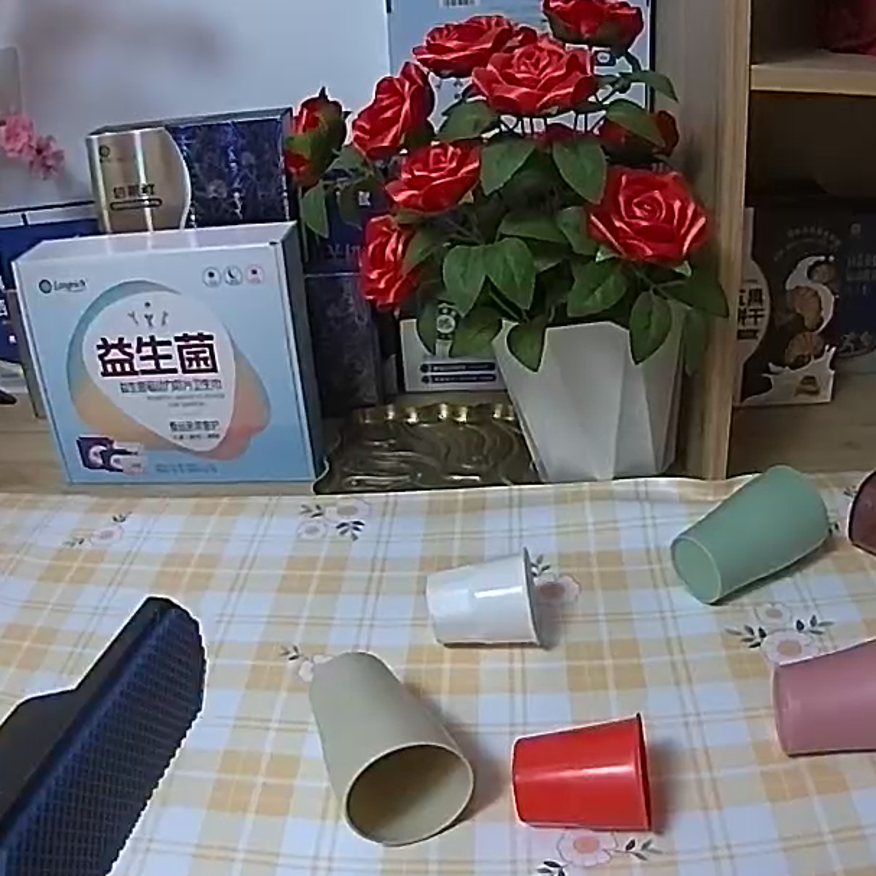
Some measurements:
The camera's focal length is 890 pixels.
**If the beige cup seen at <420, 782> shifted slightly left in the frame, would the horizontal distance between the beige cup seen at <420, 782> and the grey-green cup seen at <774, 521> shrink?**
no

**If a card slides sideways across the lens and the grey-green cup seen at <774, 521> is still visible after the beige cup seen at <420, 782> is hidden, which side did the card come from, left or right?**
left

